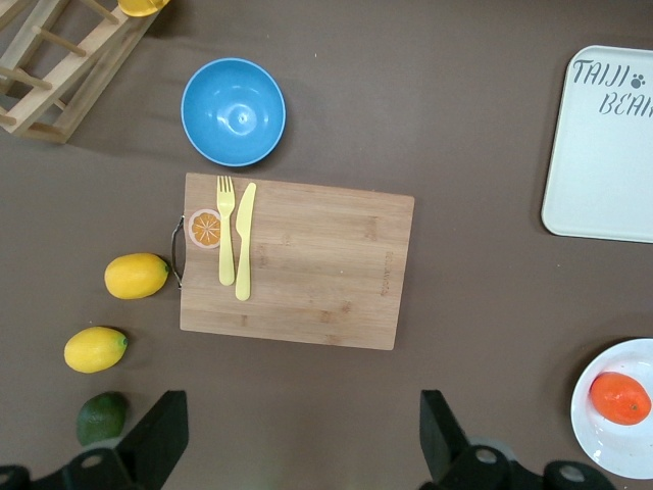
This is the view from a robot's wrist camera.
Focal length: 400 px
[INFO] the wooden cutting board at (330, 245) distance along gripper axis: 0.422 meters
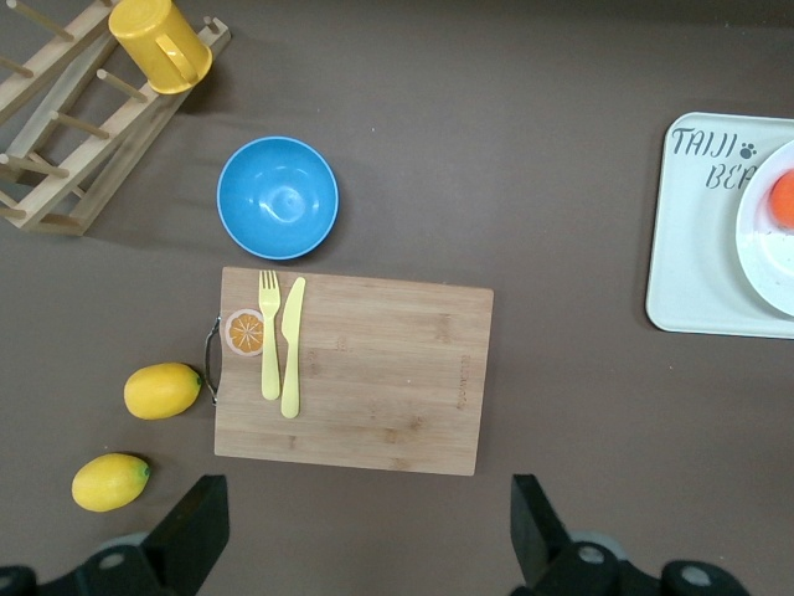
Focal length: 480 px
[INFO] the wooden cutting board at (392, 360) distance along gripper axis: 0.426 meters
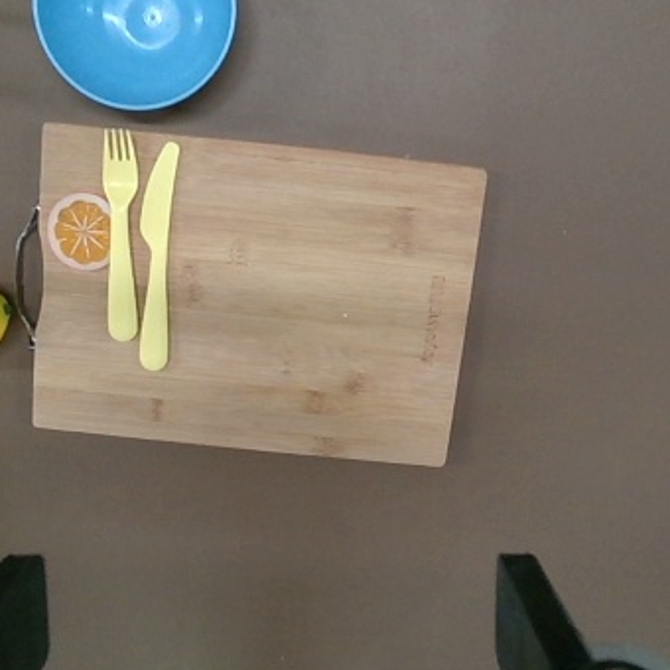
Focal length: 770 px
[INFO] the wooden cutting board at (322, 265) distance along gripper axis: 0.421 meters
